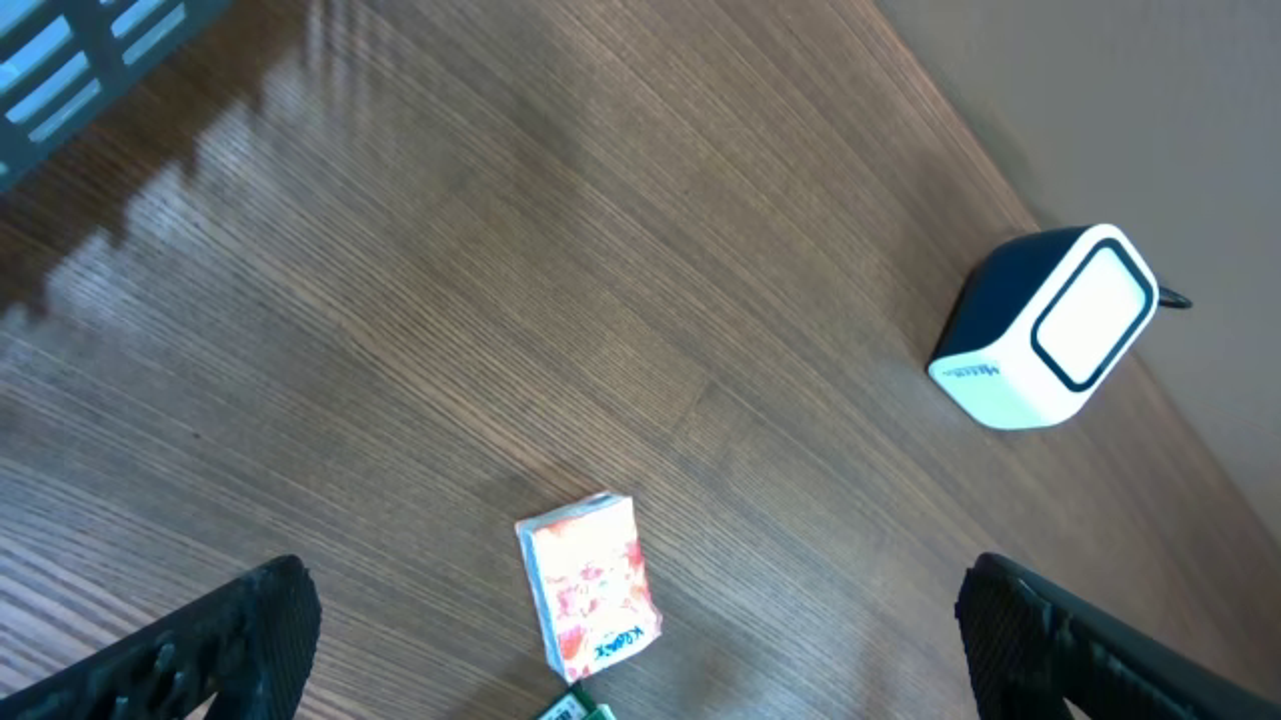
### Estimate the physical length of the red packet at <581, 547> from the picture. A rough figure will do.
7 cm

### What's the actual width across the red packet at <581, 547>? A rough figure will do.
5 cm

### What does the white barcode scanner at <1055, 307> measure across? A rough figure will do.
15 cm

